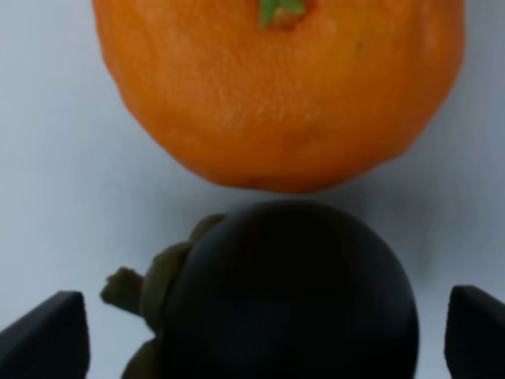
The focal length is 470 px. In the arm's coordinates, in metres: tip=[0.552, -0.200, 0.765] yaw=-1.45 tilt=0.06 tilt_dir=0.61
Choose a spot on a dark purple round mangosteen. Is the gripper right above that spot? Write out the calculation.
Dark purple round mangosteen: pixel (288, 291)
Where the gripper would land: (268, 257)
Gap right in the picture ≈ 0.003 m
Gap up in the picture ≈ 0.019 m (as if seen from straight overhead; perspective puts the point's pixel below the landing spot)
Picture right, in the arm's axes = (cos(yaw), sin(yaw)) = (cos(-1.45), sin(-1.45)) = (0.121, -0.993)
Picture up, in the arm's axes = (-sin(yaw), cos(yaw)) = (0.993, 0.121)
Move = gap right × picture right + gap up × picture up = 0.003 × (0.121, -0.993) + 0.019 × (0.993, 0.121) = (0.019, -0.001) m
Goal = tip + move = (0.552, -0.200) + (0.019, -0.001) = (0.571, -0.201) m
Distance to move = √(0.019² + (-0.001)²) = 0.019 m
Lined up (within 0.02 m)? 0.019 < 0.02, so yes
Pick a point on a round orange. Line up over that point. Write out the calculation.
Round orange: pixel (277, 87)
Where the gripper would land: (268, 257)
Gap right in the picture ≈ 0.001 m
Gap up in the picture ≈ 0.057 m
Picture right, in the arm's axes = (cos(yaw), sin(yaw)) = (cos(-1.45), sin(-1.45)) = (0.121, -0.993)
Picture up, in the arm's axes = (-sin(yaw), cos(yaw)) = (0.993, 0.121)
Move = gap right × picture right + gap up × picture up = 0.001 × (0.121, -0.993) + 0.057 × (0.993, 0.121) = (0.057, 0.006) m
Goal = tip + move = (0.552, -0.200) + (0.057, 0.006) = (0.609, -0.194) m
Distance to move = √(0.057² + 0.006²) = 0.057 m
Lined up to begin with (within 0.02 m)? 0.057 ≥ 0.02, so no
